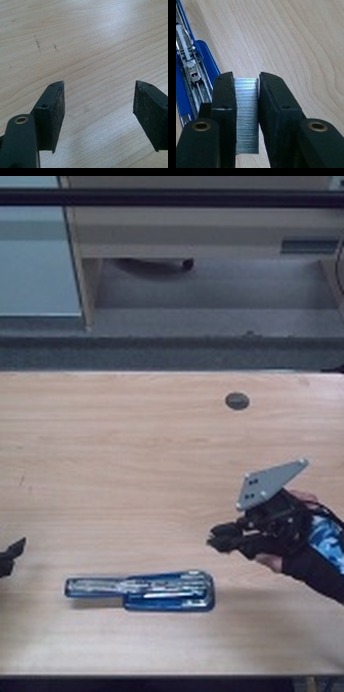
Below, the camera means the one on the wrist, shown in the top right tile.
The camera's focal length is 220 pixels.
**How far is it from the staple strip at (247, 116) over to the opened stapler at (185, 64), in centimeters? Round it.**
about 14 cm

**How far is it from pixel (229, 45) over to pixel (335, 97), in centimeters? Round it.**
about 13 cm

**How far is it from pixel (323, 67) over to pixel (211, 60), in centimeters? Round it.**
about 13 cm

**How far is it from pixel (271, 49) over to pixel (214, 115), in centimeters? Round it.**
about 20 cm

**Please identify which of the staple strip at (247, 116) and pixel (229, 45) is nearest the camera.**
the staple strip at (247, 116)

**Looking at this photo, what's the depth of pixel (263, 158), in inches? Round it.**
about 8 in

